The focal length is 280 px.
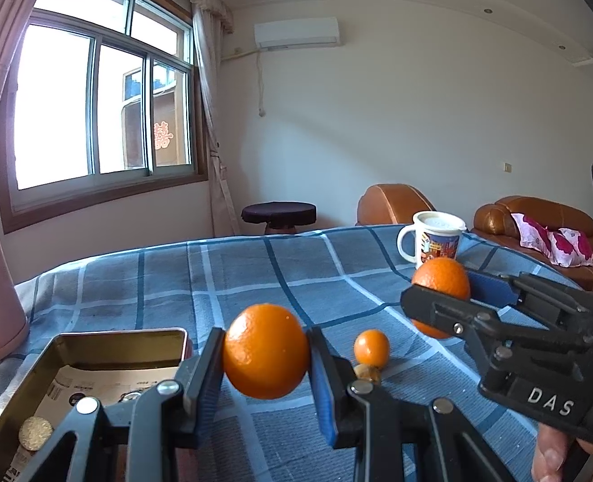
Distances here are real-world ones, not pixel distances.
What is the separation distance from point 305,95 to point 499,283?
8.422 feet

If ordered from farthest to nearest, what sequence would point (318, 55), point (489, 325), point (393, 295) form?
point (318, 55), point (393, 295), point (489, 325)

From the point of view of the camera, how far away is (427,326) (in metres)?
0.135

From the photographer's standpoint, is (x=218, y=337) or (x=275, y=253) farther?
(x=275, y=253)

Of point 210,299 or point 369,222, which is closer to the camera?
point 210,299

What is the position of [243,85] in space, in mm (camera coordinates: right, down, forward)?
(-465, -1517, 2343)

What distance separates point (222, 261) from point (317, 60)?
2505mm

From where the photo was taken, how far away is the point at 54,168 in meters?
0.900

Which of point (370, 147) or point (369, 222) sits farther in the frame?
point (370, 147)

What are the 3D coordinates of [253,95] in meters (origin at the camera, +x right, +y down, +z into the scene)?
(-0.375, -1.405, 2.363)

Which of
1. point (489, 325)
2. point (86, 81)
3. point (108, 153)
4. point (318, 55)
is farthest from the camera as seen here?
point (318, 55)

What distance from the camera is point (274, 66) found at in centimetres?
225.5

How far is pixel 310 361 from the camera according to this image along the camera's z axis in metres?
0.101

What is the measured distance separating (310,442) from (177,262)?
32.3cm

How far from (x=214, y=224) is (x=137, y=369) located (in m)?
2.338

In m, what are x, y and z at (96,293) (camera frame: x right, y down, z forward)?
(-0.287, 0.070, 0.316)

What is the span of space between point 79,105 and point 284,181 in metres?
1.880

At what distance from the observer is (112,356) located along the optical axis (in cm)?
20.6

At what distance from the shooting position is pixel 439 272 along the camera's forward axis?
137mm

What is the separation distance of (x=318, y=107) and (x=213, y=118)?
949 mm

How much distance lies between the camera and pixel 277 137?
8.062 ft

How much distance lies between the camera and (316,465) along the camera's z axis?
13.7cm

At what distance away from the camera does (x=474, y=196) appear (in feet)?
7.585
